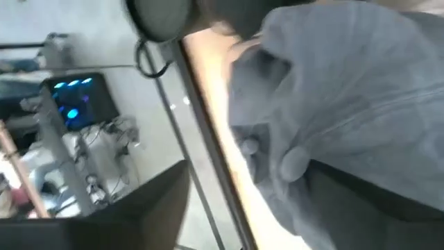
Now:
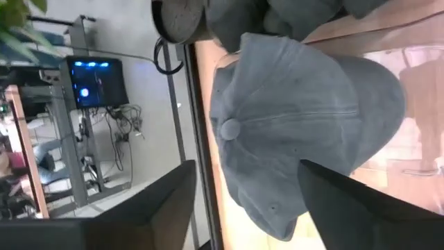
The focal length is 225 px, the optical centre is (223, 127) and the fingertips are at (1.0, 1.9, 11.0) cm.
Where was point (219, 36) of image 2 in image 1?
[228, 20]
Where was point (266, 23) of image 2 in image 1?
out of view
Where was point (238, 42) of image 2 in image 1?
[258, 22]
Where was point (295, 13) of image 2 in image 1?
out of view
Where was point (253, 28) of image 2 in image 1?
[273, 3]
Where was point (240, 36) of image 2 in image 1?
[266, 14]
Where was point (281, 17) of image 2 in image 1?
out of view
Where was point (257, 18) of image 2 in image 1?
out of view
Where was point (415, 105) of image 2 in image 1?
out of view
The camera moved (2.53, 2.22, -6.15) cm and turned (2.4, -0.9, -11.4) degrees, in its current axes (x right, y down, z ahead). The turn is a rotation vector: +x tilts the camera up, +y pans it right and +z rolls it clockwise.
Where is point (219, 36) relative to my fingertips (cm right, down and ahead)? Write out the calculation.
In image 1: (228, 20)
Lens distortion: small
With the camera's turn undone = (228, 20) rotated by (-2.4, 0.9, 11.4) degrees = (251, 35)
Shift in x = 251 - 219 = 32 px
Pixels from centre = 251 - 223 = 28 px
Depth = (focal length · move right - pixels from centre · move ahead) / shift = (225 · 2.53 - 28 · (-6.15)) / 32 = (569.25 - (-172.2)) / 32 = 741.45 / 32 = 23.2 cm
Right of the camera = (x - centre x) · depth / focal length = (219 - 223) · 23.2 / 225 = -0.4 cm
Down from the camera = (y - centre y) · depth / focal length = (36 - 127) · 23.2 / 225 = -9.4 cm
Offset = (right, down, depth) - fingertips = (-0.4, -9.4, 23.2) - (1.0, 1.9, 11.0) = (-1.4, -11.3, 12.2) cm
Between the fingers? no
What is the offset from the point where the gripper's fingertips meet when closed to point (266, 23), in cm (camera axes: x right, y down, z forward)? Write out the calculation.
In image 1: out of view, so can't triangulate
Depth by eye ≈ 21.8 cm
Right of the camera = (x - centre x) · depth / focal length = (266 - 223) · 21.8 / 225 = 4.2 cm
Down from the camera = (y - centre y) · depth / focal length = (23 - 127) · 21.8 / 225 = -10.1 cm
Offset = (right, down, depth) - fingertips = (4.2, -10.1, 21.8) - (1.0, 1.9, 11.0) = (3.2, -12.0, 10.8) cm
Between the fingers? no
